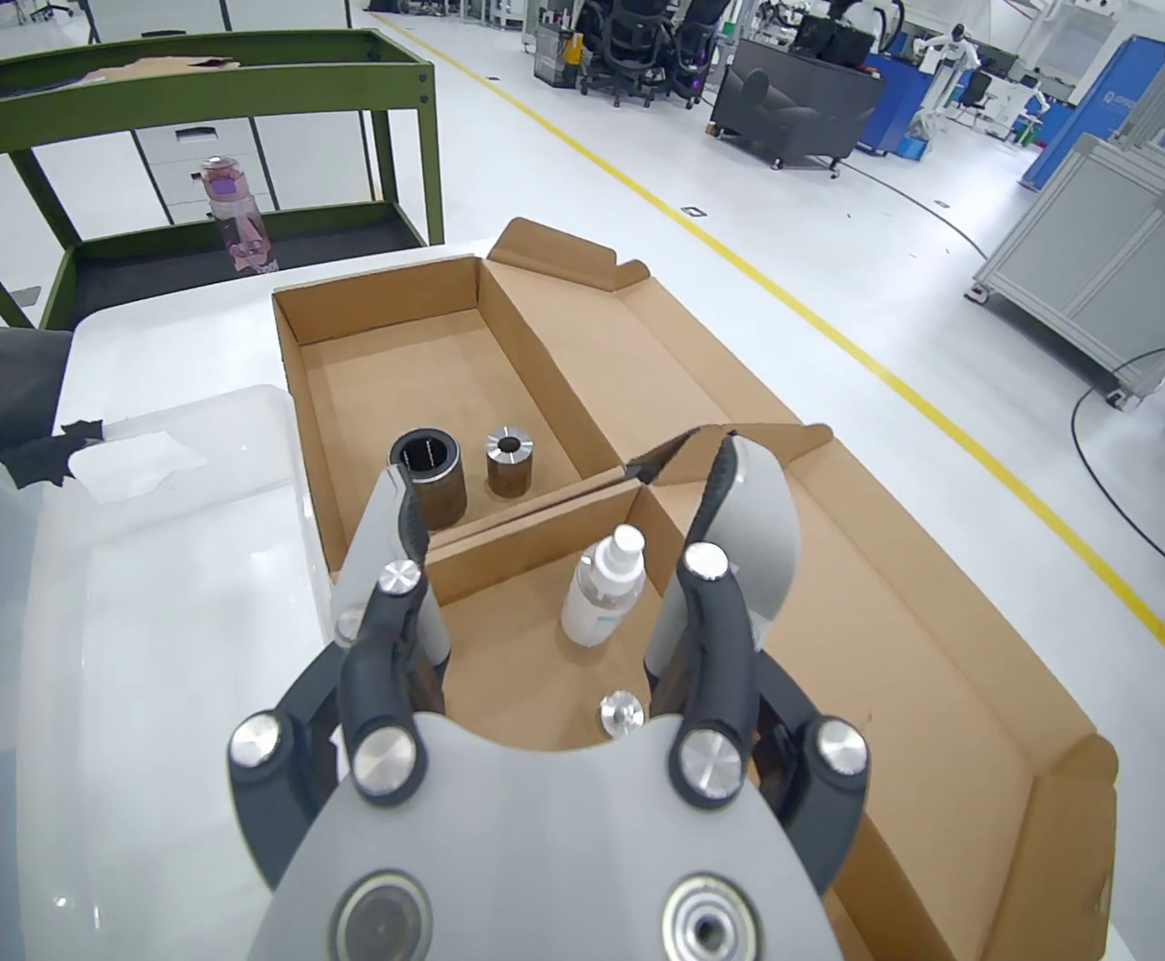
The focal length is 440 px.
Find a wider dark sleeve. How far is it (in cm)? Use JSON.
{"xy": [428, 474], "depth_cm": 30.3}
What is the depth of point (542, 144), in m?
2.593
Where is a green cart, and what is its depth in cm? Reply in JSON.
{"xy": [227, 55], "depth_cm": 66.7}
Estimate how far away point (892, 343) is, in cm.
175.7
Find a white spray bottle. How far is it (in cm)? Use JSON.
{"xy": [601, 589], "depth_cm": 23.4}
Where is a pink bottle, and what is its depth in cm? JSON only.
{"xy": [231, 215], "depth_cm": 71.2}
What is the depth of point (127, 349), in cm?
43.8
